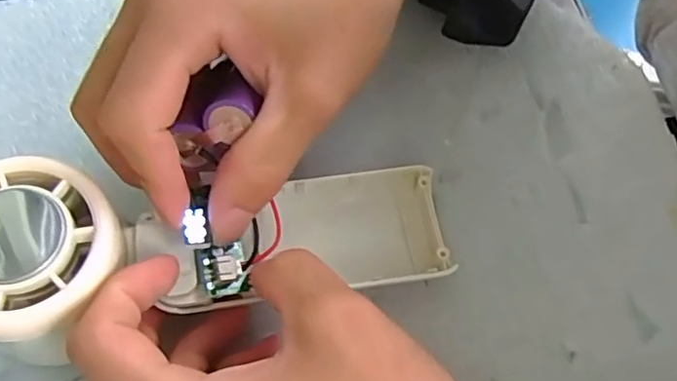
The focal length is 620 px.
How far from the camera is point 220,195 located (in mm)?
195

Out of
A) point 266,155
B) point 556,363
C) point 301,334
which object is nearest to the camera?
point 301,334

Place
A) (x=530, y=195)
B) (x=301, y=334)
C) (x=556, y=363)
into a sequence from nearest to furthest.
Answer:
(x=301, y=334) → (x=556, y=363) → (x=530, y=195)

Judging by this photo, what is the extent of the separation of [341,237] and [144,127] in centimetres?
8.8

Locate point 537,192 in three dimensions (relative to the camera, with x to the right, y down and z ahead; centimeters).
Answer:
(7.5, 0.1, 23.8)

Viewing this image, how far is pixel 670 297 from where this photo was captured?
0.716 ft

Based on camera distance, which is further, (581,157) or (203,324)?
(581,157)

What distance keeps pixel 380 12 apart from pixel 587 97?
101mm

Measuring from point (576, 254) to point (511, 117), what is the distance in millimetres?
60

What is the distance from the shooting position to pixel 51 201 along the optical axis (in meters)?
0.186

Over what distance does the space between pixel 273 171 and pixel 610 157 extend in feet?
0.430

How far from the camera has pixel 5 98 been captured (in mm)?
264

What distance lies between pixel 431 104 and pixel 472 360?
102 mm

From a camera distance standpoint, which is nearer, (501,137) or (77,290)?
(77,290)

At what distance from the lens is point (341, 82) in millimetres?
197

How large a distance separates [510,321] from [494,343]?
10mm

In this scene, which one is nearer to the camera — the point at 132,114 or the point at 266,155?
the point at 132,114

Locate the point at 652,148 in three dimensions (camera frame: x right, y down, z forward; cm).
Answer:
(11.8, -1.6, 23.9)

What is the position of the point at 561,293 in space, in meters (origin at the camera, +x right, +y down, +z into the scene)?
(0.079, 0.037, 0.224)

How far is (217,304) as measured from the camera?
0.674 feet

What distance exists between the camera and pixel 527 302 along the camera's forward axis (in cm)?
22.4

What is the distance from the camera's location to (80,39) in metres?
0.276

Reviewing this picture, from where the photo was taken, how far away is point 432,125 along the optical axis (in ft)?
0.830
